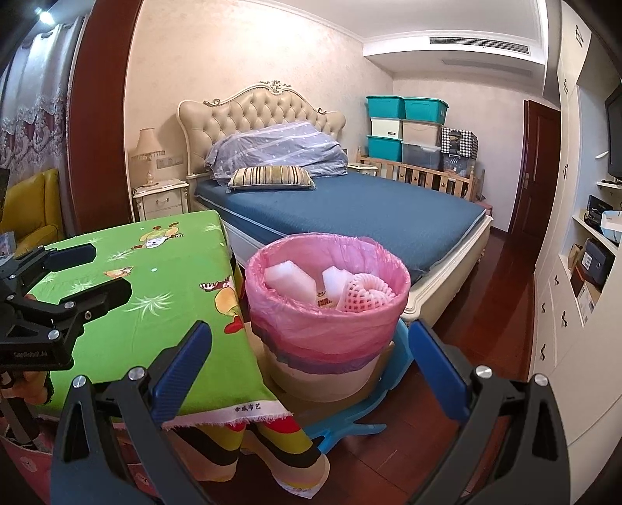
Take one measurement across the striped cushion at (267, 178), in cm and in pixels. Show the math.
Real size: about 51.1 cm
Opposite edges: (230, 179), (311, 177)
Apparent size = sqrt((311 - 230)^2 + (179 - 177)^2) = 81 px
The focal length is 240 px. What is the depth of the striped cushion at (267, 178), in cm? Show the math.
Depth = focal length * real size / apparent size = 240 * 51.1 / 81 = 151.4 cm
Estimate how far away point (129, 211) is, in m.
0.80
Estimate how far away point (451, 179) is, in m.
2.44
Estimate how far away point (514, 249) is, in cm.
232.7
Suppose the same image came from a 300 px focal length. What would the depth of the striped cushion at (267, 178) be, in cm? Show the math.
Depth = focal length * real size / apparent size = 300 * 51.1 / 81 = 189.3 cm
